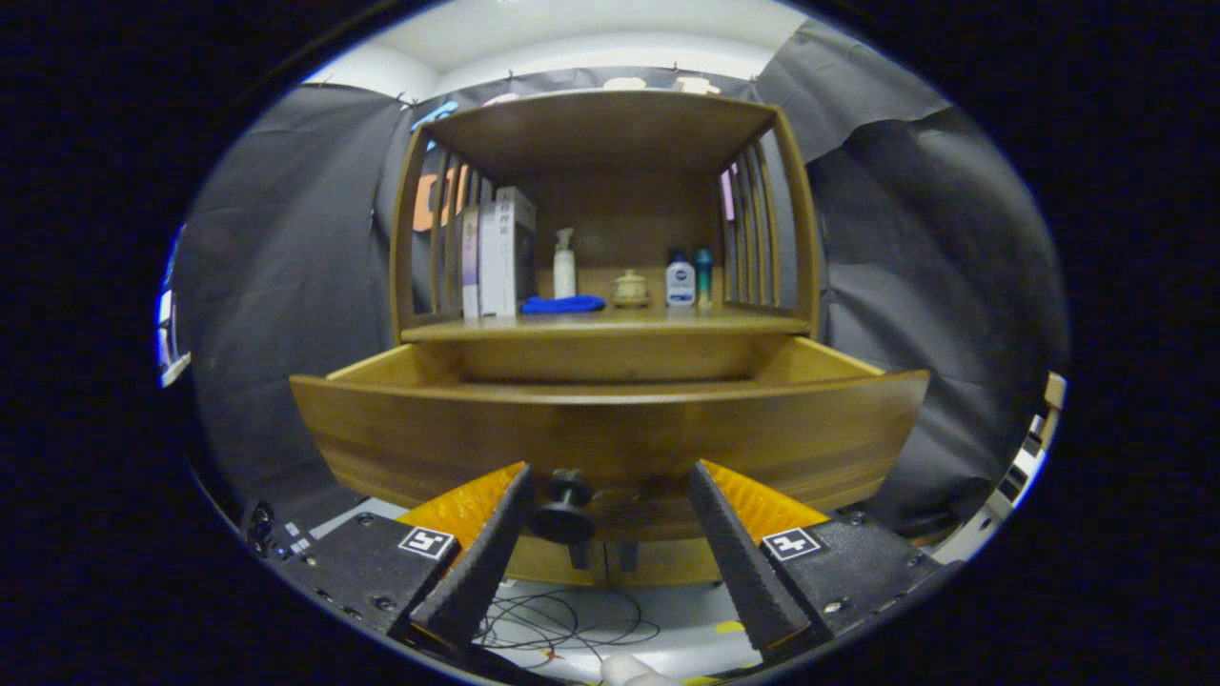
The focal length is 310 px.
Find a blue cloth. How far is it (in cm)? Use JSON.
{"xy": [582, 303], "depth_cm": 53.4}
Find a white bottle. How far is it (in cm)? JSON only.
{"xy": [565, 260], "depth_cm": 60.9}
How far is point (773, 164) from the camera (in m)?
0.80
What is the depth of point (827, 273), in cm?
80.2
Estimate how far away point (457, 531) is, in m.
0.07
